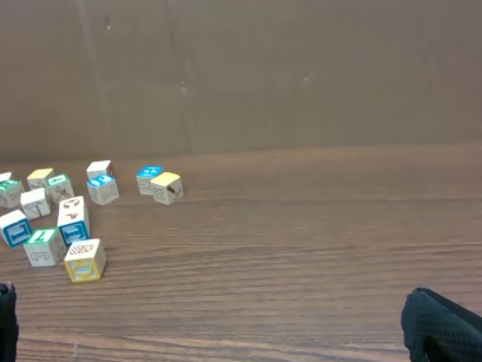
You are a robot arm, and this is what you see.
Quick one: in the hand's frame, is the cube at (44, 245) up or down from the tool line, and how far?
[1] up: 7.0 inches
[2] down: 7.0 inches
2
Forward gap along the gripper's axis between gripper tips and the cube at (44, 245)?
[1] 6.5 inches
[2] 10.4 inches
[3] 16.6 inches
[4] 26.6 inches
2
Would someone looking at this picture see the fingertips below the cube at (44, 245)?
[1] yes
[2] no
1
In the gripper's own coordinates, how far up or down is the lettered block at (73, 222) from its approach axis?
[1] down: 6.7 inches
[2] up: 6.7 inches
1
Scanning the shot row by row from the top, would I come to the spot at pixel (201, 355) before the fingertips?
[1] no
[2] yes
1
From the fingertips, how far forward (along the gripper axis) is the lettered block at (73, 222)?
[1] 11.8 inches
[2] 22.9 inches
1
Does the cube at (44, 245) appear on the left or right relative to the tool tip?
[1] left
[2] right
1
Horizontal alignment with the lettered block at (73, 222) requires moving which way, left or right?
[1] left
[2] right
1
